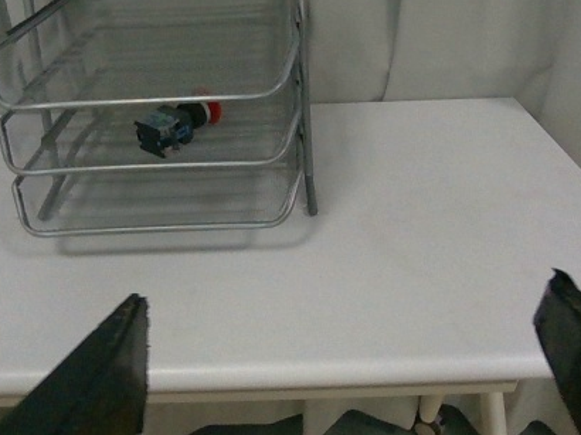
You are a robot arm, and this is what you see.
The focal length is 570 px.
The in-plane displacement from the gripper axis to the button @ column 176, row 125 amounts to 96 mm left and 145 mm down.
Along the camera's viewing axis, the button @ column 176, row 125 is 499 mm out.
